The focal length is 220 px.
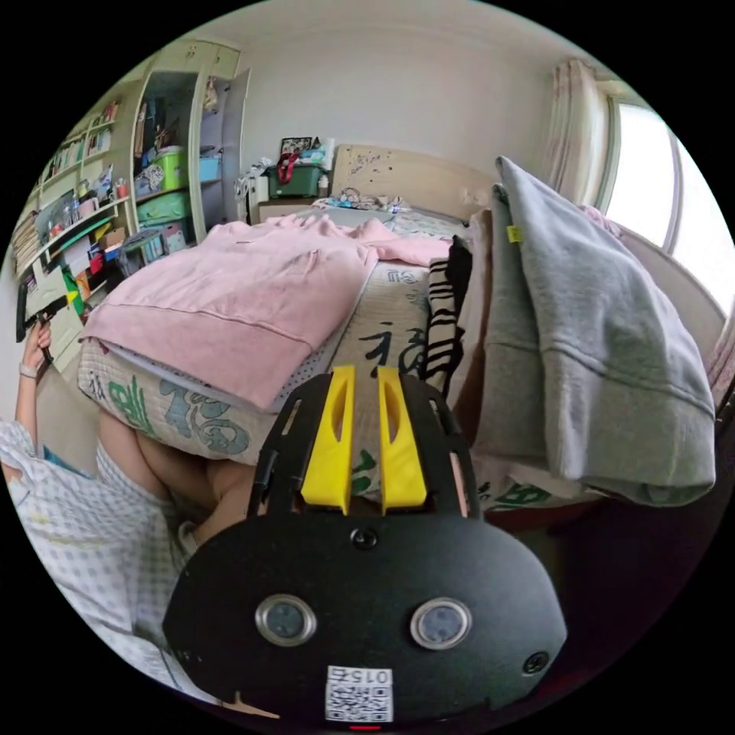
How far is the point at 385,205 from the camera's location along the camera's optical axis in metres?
1.562

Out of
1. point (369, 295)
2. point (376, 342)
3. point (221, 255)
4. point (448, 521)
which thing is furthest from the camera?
point (221, 255)

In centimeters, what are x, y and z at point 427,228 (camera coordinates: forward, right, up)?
(122.6, 39.9, 95.2)

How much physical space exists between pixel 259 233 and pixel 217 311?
1.920 ft

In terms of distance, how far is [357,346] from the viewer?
0.253 metres

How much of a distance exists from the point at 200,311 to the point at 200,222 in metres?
2.734

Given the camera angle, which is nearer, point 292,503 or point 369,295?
point 292,503

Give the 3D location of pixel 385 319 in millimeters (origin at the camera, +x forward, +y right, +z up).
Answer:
(293, 25, 72)

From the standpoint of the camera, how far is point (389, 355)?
0.795 ft

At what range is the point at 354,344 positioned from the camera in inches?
10.04

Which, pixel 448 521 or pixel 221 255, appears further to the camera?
pixel 221 255

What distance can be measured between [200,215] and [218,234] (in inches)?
81.75

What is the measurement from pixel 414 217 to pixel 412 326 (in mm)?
1808

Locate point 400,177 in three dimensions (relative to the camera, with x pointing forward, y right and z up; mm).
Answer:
(1709, 339, 2035)

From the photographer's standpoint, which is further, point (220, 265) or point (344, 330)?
point (220, 265)

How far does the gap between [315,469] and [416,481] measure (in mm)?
34

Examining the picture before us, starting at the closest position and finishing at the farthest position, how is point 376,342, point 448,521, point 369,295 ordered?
point 448,521 → point 376,342 → point 369,295

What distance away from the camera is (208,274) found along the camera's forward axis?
0.366 metres

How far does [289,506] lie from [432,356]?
0.191m

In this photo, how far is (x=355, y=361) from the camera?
9.24 inches

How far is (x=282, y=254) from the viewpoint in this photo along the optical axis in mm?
472

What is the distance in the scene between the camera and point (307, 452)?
2.86 inches

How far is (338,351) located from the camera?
0.247 meters
